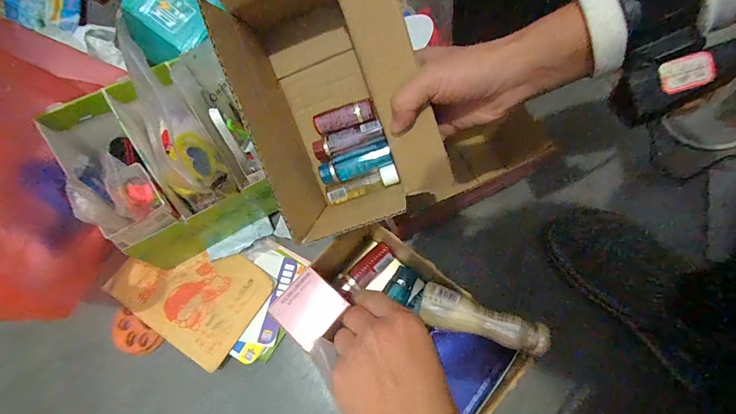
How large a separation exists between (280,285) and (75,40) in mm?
545

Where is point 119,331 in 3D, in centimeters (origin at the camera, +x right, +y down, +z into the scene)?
(-31.9, 15.9, 46.3)

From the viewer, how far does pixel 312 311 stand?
0.891 feet

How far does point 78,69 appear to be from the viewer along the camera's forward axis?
17.25 inches

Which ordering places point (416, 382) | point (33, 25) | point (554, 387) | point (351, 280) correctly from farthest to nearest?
point (33, 25) → point (554, 387) → point (351, 280) → point (416, 382)

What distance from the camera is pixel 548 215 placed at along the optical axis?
1.628ft

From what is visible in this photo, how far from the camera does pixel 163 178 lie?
387 mm

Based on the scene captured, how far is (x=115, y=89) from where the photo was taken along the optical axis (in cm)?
37.7

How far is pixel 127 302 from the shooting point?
454mm

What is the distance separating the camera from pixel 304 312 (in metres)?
0.27

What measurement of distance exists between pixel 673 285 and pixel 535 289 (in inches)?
6.09

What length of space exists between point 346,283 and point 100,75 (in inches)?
16.10

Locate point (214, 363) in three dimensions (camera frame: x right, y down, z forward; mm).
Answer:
(-182, 186, 428)

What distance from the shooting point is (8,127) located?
0.41 m

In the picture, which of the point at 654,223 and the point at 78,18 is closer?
the point at 654,223

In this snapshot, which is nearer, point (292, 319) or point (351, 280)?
point (292, 319)

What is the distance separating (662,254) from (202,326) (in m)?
0.58

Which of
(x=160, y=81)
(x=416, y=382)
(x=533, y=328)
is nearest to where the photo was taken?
(x=416, y=382)

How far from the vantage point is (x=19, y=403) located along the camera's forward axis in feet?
1.44

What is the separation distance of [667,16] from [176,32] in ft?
1.42

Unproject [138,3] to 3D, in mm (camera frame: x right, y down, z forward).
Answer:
(-244, -216, 383)

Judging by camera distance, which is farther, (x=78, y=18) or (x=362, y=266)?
(x=78, y=18)
